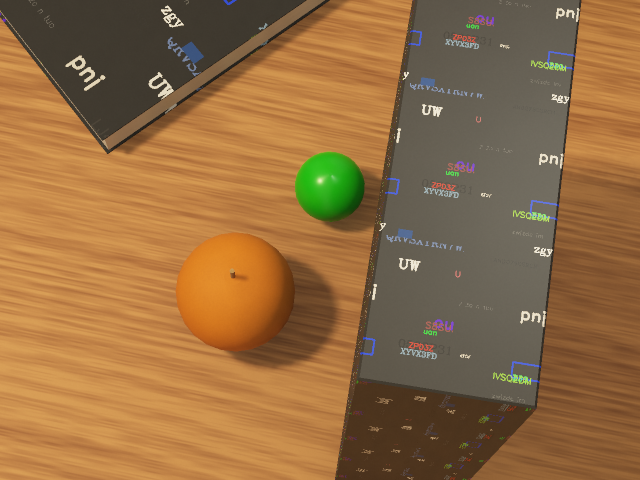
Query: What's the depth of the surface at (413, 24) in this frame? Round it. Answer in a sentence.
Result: Seen from the camera, the surface at (413, 24) lies at a depth of 44 centimetres.
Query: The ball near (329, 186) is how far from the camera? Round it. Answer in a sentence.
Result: Judging by eye, the ball near (329, 186) is 72 centimetres from the camera.
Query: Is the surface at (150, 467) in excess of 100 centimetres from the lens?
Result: No
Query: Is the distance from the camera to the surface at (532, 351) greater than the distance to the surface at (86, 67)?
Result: No
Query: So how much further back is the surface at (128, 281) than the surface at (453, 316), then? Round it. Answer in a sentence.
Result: Along the optical axis, the surface at (128, 281) is offset behind the surface at (453, 316) by 33 centimetres.
